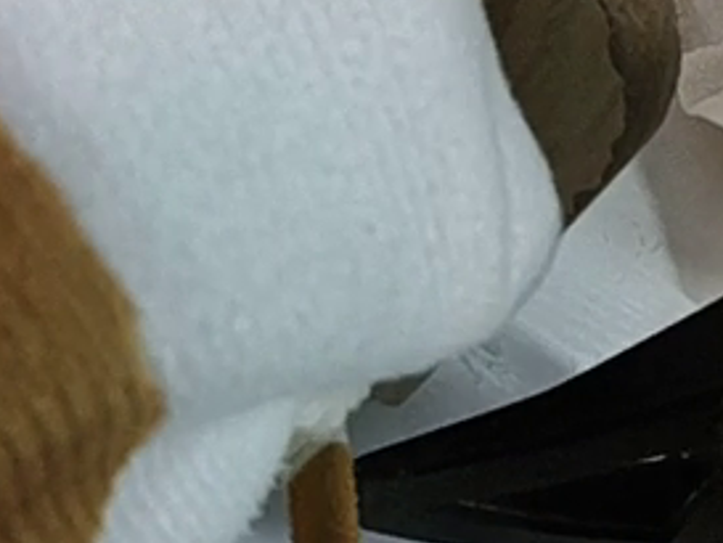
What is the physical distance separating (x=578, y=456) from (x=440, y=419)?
89 mm

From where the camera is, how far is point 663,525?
0.481 feet

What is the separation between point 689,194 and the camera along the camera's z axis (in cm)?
26.0

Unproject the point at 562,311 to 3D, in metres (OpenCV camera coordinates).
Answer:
(0.053, 0.010, 0.236)

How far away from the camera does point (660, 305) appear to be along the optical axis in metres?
0.243

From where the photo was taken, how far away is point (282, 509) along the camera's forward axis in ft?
0.656

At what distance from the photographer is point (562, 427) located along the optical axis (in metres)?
0.128

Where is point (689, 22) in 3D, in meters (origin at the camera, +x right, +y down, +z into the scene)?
(0.106, -0.082, 0.275)

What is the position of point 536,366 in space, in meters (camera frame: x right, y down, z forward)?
(0.045, 0.024, 0.228)

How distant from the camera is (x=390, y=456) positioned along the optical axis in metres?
0.137

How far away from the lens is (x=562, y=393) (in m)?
0.131

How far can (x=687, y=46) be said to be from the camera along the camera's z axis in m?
0.274

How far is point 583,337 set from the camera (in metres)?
0.234
